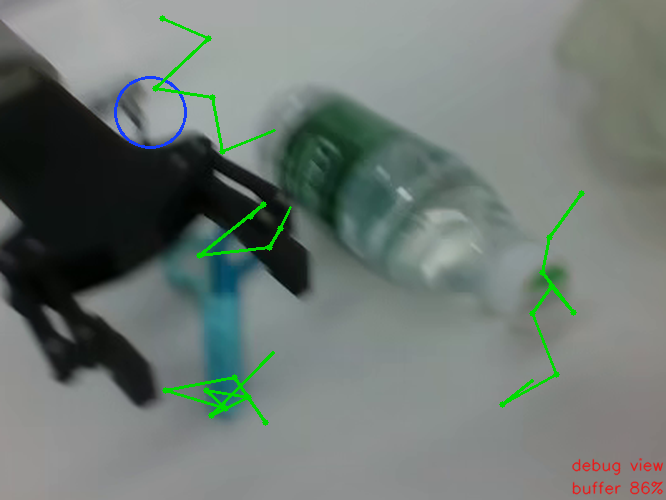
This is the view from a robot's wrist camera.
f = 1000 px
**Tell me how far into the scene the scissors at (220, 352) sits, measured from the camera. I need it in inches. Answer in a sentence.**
Looking through the camera, the scissors at (220, 352) is about 17.7 in away.

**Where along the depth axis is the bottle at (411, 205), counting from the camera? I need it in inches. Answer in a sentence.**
From the lens, the bottle at (411, 205) is about 16.4 in away.

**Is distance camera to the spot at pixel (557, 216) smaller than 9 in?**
no

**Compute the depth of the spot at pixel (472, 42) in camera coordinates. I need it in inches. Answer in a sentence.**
The spot at pixel (472, 42) has a depth from the camera of 23.2 in.

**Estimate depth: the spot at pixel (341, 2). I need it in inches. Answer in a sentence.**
From where the picture was taken, the spot at pixel (341, 2) is about 26.5 in away.

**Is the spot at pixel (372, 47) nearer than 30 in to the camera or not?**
yes

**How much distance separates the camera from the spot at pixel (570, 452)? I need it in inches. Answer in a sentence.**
The distance between the lens and the spot at pixel (570, 452) is 14.5 in.

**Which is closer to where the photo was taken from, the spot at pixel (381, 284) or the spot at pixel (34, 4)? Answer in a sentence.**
Of the two, the spot at pixel (381, 284) and the spot at pixel (34, 4), the one nearest the camera is the spot at pixel (381, 284).

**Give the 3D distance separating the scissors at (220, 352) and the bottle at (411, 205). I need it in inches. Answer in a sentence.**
The distance separating the scissors at (220, 352) and the bottle at (411, 205) is roughly 4.3 in.

